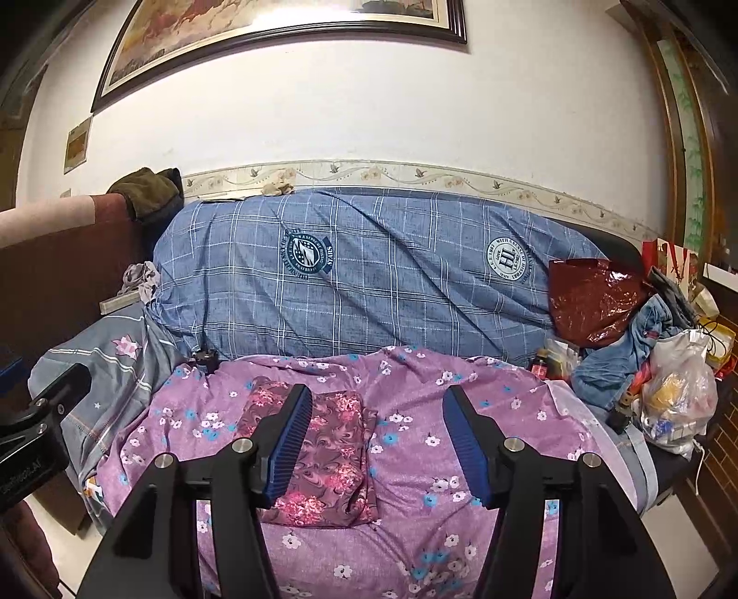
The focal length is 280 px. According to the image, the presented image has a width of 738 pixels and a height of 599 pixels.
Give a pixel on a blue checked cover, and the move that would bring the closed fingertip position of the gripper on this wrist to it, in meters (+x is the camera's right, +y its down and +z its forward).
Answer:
[369, 276], offset (-0.011, -0.131, 0.576)

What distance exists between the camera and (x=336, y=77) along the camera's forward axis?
0.726 m

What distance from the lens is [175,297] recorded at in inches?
26.55

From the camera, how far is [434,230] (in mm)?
709

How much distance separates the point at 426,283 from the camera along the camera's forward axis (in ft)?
2.313

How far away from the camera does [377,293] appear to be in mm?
707

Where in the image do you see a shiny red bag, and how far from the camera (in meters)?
(594, 299), 0.604 meters

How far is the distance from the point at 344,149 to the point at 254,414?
828 millimetres

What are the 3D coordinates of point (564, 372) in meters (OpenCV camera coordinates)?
(0.509, 0.155, 0.622)

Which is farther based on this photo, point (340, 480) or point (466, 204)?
point (466, 204)

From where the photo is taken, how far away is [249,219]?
69.8 cm

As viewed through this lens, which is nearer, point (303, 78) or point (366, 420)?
point (366, 420)

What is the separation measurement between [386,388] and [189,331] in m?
0.546

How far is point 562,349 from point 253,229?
35.00 inches

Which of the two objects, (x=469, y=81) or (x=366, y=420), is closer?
(x=366, y=420)

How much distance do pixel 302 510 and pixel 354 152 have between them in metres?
0.964

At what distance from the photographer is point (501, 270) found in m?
0.708

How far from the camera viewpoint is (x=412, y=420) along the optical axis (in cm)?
50.5

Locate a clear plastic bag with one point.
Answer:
(678, 391)

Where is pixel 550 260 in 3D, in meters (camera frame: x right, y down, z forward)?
(0.508, -0.156, 0.696)
